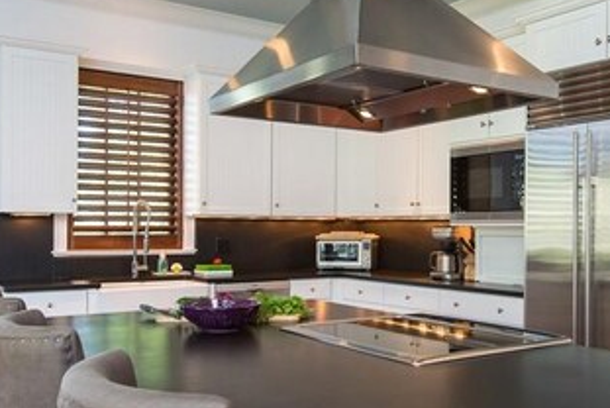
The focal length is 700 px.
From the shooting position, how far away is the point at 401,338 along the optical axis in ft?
7.69

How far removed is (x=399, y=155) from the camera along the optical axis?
17.2 feet

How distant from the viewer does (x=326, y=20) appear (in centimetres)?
204

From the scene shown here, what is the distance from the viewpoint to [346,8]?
1.98 metres

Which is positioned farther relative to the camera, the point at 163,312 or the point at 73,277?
the point at 73,277

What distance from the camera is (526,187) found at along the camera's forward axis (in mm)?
3749

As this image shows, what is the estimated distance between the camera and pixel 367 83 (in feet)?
7.55

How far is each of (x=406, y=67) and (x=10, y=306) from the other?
1339 mm

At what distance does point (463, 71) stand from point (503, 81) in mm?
158

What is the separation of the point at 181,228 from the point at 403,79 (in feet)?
11.1

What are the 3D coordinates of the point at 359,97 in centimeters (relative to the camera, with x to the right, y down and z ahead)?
(20, -39, 253)

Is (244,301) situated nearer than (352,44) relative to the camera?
No

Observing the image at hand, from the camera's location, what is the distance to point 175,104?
17.6 feet

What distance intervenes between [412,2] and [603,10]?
1.79 m

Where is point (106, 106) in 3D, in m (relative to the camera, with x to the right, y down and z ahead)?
(-1.36, -0.67, 5.12)

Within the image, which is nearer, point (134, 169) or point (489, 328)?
point (489, 328)

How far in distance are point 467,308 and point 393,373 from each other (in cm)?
255

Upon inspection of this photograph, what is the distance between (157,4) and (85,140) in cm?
109

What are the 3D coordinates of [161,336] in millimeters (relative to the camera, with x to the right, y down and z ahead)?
(-493, 467, 2509)

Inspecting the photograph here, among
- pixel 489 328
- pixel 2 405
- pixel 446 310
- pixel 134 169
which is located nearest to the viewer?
pixel 2 405

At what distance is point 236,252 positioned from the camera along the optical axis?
5554mm

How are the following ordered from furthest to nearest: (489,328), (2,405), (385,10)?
(489,328) → (385,10) → (2,405)

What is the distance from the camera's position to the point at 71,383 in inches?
42.8
